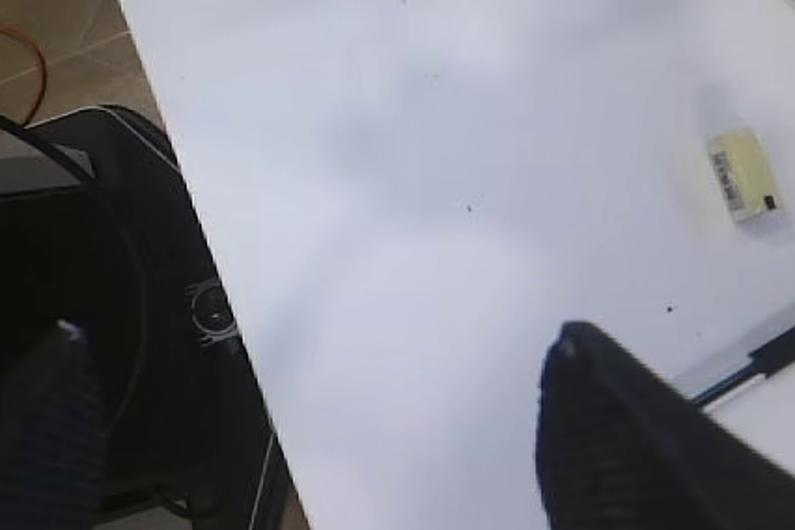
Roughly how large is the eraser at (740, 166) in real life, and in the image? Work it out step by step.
True size ≈ 3.3 cm
Opposite edges: (727, 133), (761, 216)
Size in the image = √((761 − 727)² + (216 − 133)²) = 90 px
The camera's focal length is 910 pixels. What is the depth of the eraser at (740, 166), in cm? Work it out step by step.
Depth = focal length × true size / size in the image = 910 × 3.3 / 90 = 33.4 cm
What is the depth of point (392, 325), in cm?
35.9
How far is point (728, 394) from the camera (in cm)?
34.3
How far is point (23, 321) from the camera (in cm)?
66.1
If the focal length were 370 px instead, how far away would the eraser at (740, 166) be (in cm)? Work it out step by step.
Depth = focal length × true size / size in the image = 370 × 3.3 / 90 = 13.6 cm
